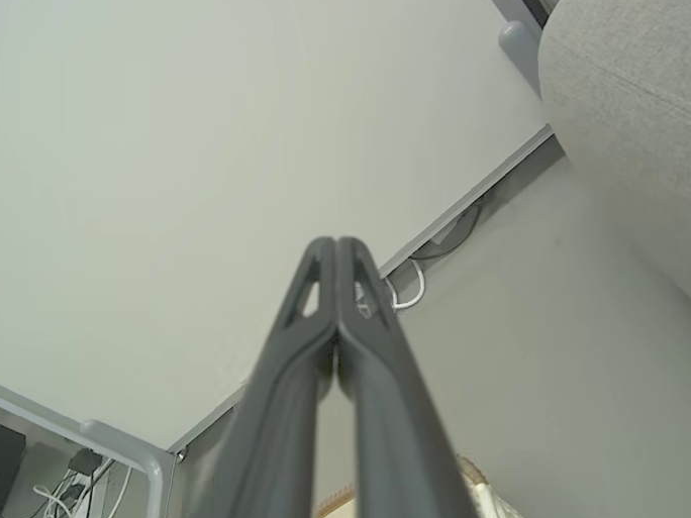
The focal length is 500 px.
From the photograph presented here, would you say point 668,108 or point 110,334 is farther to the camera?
point 110,334

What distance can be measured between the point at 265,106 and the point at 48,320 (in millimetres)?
486

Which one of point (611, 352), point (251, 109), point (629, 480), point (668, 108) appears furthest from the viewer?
point (251, 109)

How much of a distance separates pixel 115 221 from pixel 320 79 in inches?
13.91

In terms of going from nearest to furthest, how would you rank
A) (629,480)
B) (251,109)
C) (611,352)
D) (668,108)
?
(668,108)
(629,480)
(611,352)
(251,109)

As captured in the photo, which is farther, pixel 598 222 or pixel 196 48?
pixel 598 222

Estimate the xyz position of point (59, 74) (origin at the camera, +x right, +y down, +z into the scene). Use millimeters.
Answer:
(-350, -225, 580)

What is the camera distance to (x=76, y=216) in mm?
684

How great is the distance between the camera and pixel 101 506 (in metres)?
1.228

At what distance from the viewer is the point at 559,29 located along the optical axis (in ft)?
1.219

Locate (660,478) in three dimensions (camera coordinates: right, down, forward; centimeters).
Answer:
(28.9, 20.1, 46.1)

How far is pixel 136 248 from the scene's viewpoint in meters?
0.728

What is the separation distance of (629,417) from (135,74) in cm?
67.7

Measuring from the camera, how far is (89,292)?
75.6 centimetres

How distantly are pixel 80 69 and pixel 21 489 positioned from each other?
5.538ft

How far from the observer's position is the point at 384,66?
63.8 cm

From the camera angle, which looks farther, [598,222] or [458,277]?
[458,277]

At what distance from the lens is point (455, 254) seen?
0.836 m

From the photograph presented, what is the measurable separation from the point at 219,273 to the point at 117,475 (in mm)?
812

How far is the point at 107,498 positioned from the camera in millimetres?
1232

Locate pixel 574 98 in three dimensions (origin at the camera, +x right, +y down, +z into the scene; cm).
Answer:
(16.5, -11.6, 35.1)

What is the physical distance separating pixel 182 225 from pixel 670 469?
0.643 metres

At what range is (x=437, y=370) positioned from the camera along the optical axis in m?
0.721
